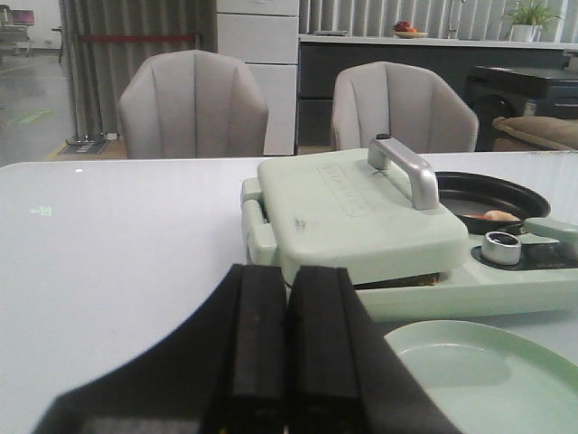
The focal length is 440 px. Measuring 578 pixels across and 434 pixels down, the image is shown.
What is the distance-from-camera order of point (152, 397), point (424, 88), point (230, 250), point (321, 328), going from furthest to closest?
point (424, 88), point (230, 250), point (321, 328), point (152, 397)

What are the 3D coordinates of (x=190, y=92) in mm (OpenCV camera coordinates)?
(-349, -364, 1553)

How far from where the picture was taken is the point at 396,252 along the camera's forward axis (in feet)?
1.204

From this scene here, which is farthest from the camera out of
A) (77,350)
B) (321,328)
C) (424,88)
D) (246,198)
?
(424,88)

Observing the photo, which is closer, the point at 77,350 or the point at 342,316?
the point at 342,316

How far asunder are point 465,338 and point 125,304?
0.323 meters

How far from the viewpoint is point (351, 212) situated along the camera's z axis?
418mm

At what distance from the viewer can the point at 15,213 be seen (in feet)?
2.061

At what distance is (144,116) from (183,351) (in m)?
1.491

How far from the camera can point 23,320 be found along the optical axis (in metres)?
0.414

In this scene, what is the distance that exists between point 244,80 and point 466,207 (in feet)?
3.626

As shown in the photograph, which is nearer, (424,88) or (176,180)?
(176,180)

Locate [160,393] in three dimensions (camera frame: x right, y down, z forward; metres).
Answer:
(-0.018, 0.028, 0.064)

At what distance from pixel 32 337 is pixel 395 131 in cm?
124.9

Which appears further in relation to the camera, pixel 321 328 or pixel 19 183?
pixel 19 183

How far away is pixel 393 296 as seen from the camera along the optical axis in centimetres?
37.7

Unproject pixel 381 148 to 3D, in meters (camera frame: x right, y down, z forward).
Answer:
(0.099, -0.052, 0.478)

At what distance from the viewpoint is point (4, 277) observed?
480mm

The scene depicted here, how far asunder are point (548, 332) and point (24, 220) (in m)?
0.644

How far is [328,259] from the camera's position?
36.0 centimetres

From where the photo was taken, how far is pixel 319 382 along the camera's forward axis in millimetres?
72

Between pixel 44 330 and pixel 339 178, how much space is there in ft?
1.057

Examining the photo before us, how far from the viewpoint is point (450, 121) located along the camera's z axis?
1.397 m
